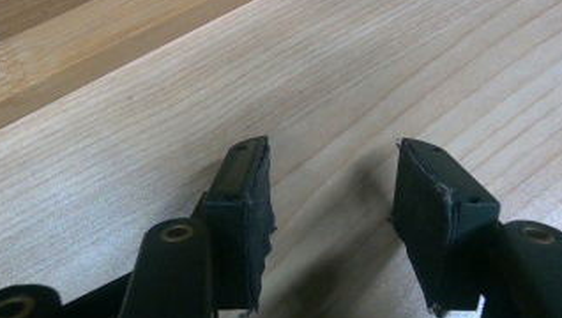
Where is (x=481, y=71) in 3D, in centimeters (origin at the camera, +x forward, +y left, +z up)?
(12.6, -6.8, 2.9)

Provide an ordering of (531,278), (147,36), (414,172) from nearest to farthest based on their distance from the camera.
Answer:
(531,278)
(414,172)
(147,36)

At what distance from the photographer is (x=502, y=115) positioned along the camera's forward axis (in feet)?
0.393

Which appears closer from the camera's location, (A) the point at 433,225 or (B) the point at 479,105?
(A) the point at 433,225

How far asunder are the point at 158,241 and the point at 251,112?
6.3 cm

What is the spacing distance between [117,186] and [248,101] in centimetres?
4.7

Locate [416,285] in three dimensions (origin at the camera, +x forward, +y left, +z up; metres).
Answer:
(0.103, -0.037, -0.035)

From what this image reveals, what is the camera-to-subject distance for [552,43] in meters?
0.129

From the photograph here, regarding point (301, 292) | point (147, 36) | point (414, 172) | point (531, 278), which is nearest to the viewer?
point (531, 278)

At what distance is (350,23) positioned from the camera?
0.441 ft

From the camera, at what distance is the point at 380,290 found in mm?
103

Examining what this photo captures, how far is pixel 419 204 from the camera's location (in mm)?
81

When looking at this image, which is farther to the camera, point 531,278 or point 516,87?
point 516,87

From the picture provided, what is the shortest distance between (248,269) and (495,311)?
0.046 meters

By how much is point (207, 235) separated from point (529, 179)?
98mm

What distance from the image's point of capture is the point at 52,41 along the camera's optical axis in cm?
12.2

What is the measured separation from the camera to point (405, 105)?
0.123 meters

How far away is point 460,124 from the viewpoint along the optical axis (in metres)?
0.120

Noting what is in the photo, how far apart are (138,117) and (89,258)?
0.045 m

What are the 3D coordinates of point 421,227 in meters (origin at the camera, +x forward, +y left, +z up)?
(0.080, -0.030, -0.014)

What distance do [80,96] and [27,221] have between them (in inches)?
1.64

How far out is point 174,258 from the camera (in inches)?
2.53
